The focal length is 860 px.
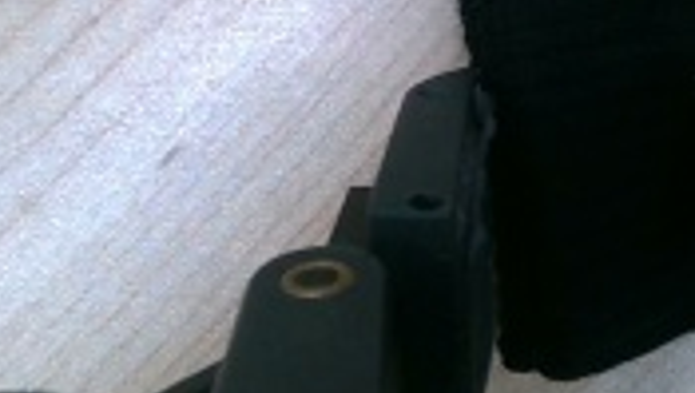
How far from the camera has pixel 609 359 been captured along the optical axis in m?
0.10

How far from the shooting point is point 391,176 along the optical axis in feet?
0.25

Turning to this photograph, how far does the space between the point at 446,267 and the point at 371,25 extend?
50 mm

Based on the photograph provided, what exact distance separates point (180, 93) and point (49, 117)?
0.02 metres

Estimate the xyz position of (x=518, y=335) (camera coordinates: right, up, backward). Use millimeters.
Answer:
(19, -16, -98)

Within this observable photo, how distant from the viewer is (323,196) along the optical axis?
0.12 meters

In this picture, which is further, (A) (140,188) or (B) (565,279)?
(A) (140,188)

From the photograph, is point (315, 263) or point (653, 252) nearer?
point (315, 263)

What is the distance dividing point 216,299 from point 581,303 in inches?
1.95

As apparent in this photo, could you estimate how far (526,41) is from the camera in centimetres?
8.9

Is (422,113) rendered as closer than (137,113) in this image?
Yes

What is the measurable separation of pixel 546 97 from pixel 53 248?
67 mm

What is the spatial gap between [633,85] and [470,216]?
0.03 meters

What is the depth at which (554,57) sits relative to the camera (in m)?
0.09

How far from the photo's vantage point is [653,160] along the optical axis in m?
0.09

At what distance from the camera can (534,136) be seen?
0.296 ft

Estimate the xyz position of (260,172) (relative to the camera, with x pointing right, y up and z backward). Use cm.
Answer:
(-1.1, 0.3, -11.6)

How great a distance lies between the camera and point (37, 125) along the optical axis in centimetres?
11.8

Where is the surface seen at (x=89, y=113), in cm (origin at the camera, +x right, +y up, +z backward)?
(-3.2, 1.1, -11.7)

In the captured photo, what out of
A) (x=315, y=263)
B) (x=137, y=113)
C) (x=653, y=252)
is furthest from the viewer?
(x=137, y=113)

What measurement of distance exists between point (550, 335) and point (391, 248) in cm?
3.1

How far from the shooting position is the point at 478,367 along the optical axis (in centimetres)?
7.9

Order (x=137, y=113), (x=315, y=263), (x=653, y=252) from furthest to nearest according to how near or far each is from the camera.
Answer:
(x=137, y=113)
(x=653, y=252)
(x=315, y=263)
